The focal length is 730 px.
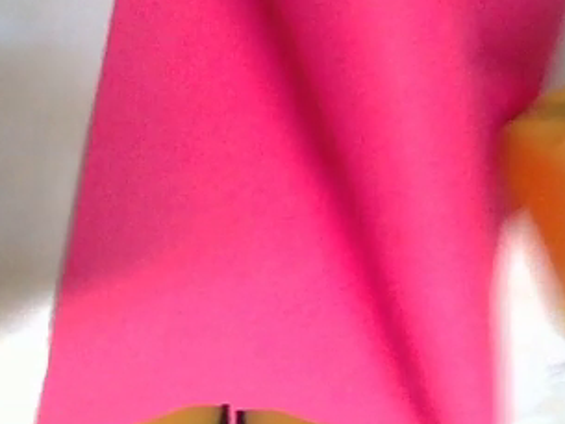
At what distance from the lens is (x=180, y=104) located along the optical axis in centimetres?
11.6

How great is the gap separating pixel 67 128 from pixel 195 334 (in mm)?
43

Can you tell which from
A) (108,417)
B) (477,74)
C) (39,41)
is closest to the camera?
(39,41)

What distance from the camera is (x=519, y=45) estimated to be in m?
0.151

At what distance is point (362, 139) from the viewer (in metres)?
0.131

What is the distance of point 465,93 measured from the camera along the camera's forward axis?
0.469 feet

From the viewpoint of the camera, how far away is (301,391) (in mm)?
145

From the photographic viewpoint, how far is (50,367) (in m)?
0.116

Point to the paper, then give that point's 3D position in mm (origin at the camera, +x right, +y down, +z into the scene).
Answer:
[334, 97], at (9, -20, 127)

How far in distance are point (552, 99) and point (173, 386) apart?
95mm

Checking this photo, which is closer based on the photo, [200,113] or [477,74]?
[200,113]

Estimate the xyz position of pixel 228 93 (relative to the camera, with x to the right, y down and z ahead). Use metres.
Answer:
(-0.009, -0.020, 0.120)

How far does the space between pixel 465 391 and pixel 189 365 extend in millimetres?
62

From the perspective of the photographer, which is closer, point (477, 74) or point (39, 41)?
point (39, 41)

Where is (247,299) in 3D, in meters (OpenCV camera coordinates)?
(-0.007, 0.016, 0.132)

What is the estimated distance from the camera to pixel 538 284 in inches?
6.84

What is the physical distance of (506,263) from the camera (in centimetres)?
16.7

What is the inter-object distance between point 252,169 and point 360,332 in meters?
0.044
